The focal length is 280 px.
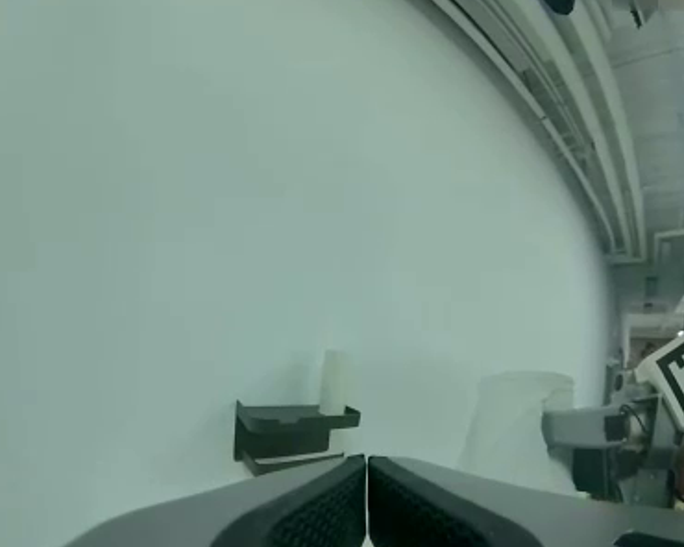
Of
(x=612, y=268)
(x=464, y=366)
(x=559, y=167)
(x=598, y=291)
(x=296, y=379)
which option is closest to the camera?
(x=296, y=379)

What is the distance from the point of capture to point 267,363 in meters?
0.41

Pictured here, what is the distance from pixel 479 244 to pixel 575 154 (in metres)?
1.80

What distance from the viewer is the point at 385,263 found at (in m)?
0.59

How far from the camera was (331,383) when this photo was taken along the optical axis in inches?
16.03

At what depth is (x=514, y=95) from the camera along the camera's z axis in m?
1.40

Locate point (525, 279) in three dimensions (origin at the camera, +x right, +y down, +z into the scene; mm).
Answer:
(752, 3, 1017)

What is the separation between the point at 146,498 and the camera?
10.76 inches

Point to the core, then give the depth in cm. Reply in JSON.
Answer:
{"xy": [333, 377], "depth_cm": 41.0}

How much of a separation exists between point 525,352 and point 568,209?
144.0 cm

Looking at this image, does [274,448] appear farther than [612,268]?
No

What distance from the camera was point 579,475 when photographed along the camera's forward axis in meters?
0.16

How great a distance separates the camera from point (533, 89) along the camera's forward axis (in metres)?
1.35

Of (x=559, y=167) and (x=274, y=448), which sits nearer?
(x=274, y=448)

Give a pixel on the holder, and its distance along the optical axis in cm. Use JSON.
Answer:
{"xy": [294, 429], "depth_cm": 32.4}

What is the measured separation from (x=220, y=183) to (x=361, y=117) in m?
0.37

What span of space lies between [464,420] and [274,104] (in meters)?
0.88

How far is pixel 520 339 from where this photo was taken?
3.031 ft

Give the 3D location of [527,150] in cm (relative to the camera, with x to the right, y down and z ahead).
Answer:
(98.8, -71.3, 132.6)
